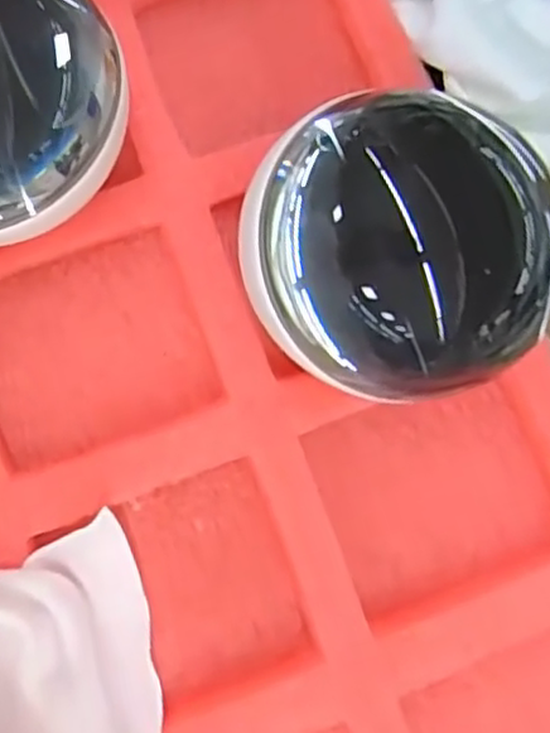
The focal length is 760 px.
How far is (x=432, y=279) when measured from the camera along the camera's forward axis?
7.22 inches

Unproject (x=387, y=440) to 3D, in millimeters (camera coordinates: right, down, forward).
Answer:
(30, 19, 237)

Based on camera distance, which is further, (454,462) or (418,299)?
(454,462)

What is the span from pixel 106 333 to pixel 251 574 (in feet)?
0.254

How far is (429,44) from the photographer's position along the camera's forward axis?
0.744 feet

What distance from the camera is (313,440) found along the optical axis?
234 mm

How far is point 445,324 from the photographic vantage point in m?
0.186

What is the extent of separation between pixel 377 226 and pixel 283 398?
6.4 cm

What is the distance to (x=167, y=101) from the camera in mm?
225

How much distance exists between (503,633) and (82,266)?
150 millimetres

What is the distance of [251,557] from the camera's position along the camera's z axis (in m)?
0.232

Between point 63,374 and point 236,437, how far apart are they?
0.053 meters

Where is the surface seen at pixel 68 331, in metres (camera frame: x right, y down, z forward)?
(-0.061, -0.010, 0.222)

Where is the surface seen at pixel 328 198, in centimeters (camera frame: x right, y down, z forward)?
(1.3, -4.0, 18.2)

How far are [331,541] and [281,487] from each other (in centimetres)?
1.8

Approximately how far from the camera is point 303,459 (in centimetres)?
22.5

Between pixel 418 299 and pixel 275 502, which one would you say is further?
pixel 275 502

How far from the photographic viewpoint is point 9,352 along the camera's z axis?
22.0 centimetres

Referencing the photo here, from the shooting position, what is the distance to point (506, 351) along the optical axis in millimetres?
192

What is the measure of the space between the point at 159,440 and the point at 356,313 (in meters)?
0.067

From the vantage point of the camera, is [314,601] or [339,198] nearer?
[339,198]
